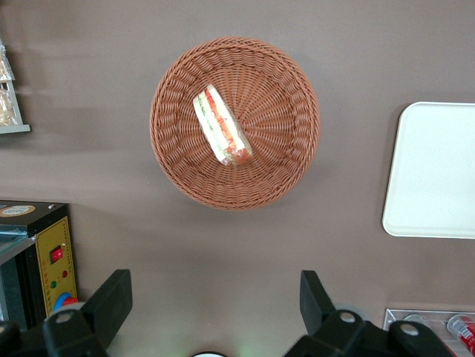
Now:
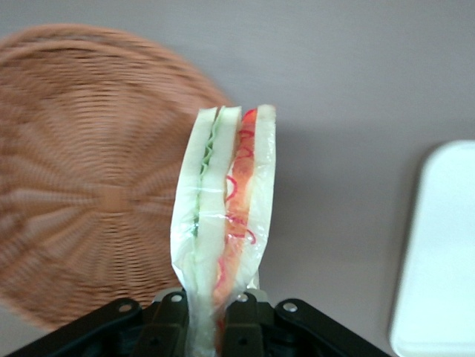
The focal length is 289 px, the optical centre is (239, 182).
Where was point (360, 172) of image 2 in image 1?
[366, 119]
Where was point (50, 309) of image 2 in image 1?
[195, 188]
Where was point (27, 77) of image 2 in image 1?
[204, 62]
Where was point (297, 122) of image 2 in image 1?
[332, 90]
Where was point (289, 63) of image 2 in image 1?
[330, 59]
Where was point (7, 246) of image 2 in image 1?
[174, 153]
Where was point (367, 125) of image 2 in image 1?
[370, 92]
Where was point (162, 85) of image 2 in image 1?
[269, 67]
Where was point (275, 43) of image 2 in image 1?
[323, 48]
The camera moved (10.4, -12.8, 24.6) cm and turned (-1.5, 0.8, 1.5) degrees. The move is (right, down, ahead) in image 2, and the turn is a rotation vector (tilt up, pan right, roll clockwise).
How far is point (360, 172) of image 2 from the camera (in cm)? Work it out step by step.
Match in image 1: (366, 119)
Lens distortion: small
Corrected for the turn = (366, 119) rotated by (1.5, -0.8, -1.5) degrees = (360, 108)
Shift in y = 108 - 172 = -64 px
Pixels from centre = 108 - 182 = -74 px
Depth = (focal length × move down - pixels from centre × move ahead) / shift = (289 × (-12.8) - (-74) × 24.6) / (-64) = (-3699.2 - (-1820.4)) / (-64) = -1878.8 / (-64) = 29.4 cm
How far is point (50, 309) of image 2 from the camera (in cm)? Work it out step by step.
Match in image 1: (195, 188)
Lens distortion: small
Corrected for the turn = (195, 188) rotated by (1.5, -0.8, -1.5) degrees = (191, 182)
Shift in x = 191 - 50 = 141 px
Pixels from centre = 191 - 239 = -48 px
Depth = (focal length × move right - pixels from centre × move ahead) / shift = (289 × 10.4 - (-48) × 24.6) / 141 = (3005.6 - (-1180.8)) / 141 = 4186.4 / 141 = 29.7 cm
